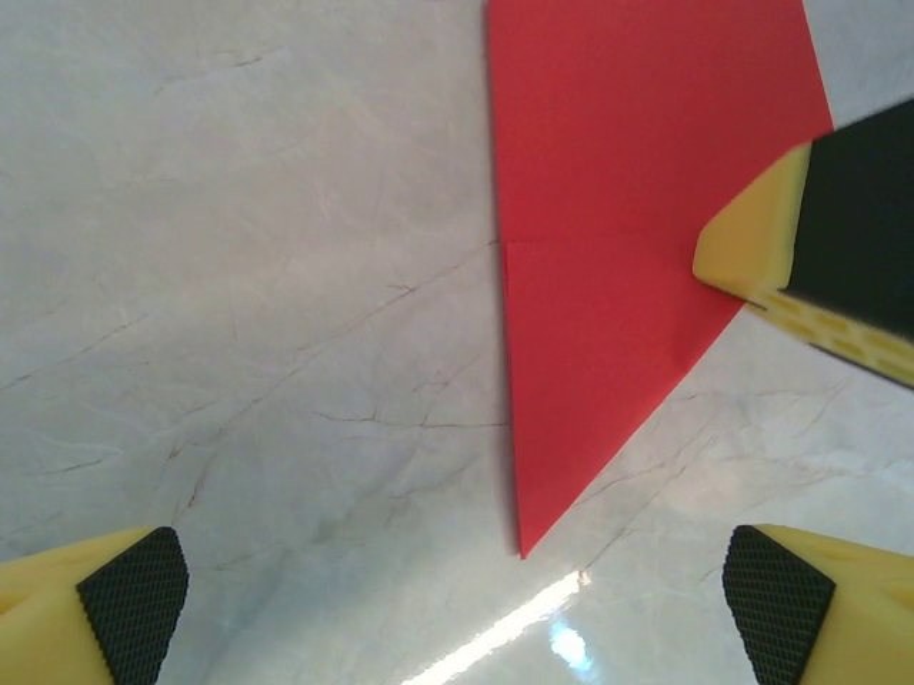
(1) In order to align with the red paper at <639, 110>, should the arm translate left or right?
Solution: right
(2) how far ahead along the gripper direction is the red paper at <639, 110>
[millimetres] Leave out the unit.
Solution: 144
